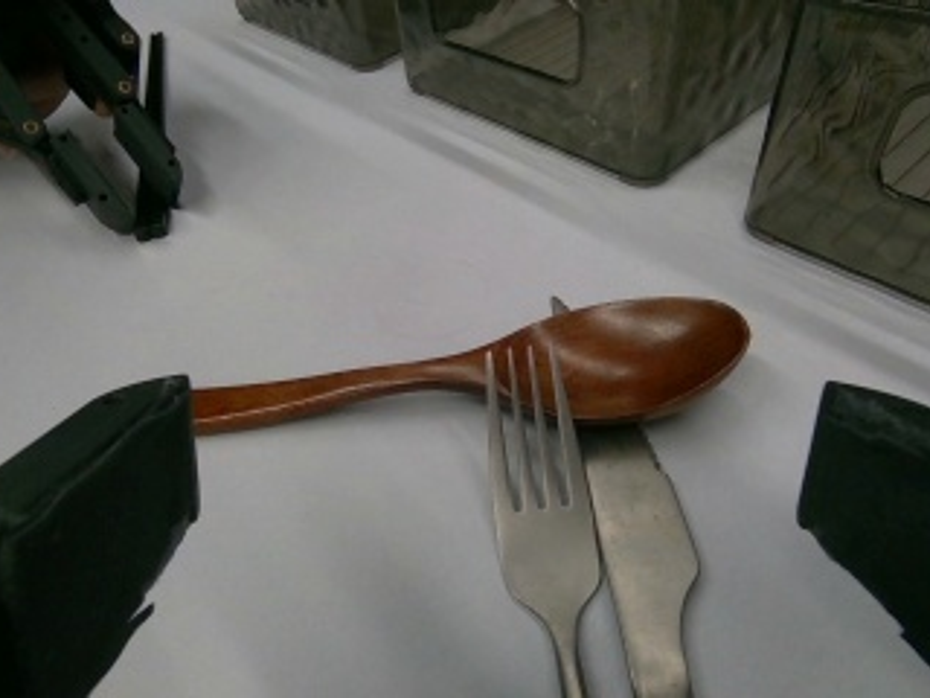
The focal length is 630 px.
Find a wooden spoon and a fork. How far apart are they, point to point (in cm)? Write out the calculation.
Wooden spoon: pixel (649, 350), depth ≈ 16.2 cm
Fork: pixel (542, 501), depth ≈ 16.0 cm
Offset across the image ≈ 4.7 cm
Depth offset = 16.2 - 16.0 = 0.2 cm
Total distance = sqrt(offset across the image^2 + depth offset^2) = sqrt(4.7^2 + 0.2^2) = 4.7 cm
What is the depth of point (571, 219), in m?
0.23
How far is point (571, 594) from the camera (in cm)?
14.2
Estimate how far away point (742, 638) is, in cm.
13.1
